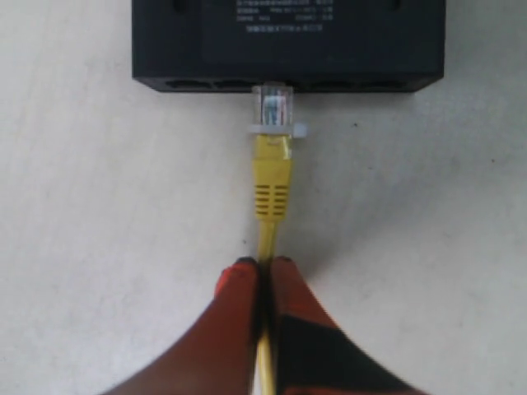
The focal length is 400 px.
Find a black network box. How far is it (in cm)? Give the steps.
Pixel: (194, 45)
Edges: (132, 46), (444, 46)
Apparent size = 444 - 132 = 312 px
Real size ≈ 7.9 cm
Depth = focal length * real size / apparent size = 400 * 7.9 / 312 = 10.1 cm
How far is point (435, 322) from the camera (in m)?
0.129
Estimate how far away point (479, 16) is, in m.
0.124
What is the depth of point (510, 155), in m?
0.125
